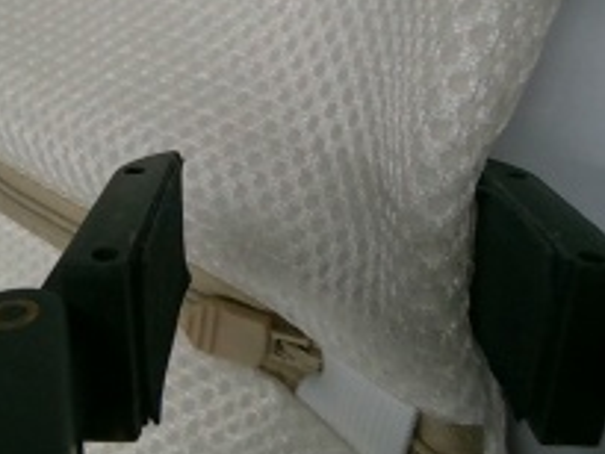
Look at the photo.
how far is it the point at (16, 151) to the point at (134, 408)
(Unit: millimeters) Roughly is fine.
107 millimetres
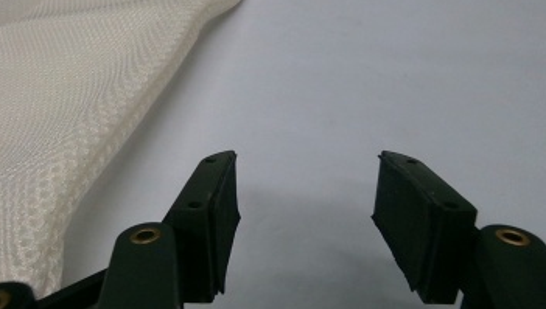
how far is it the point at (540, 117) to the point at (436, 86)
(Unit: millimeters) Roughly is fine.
47 millimetres
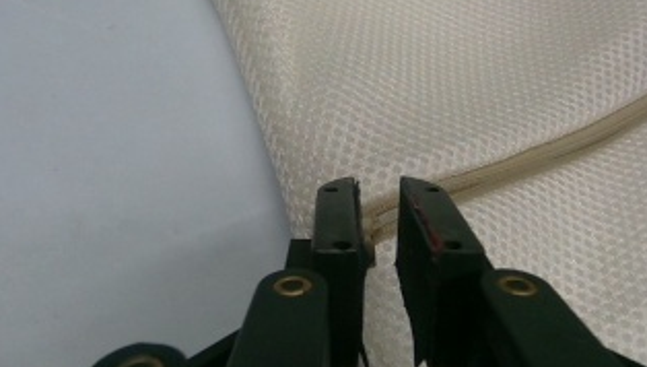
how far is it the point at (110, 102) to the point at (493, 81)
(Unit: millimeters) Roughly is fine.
145 millimetres
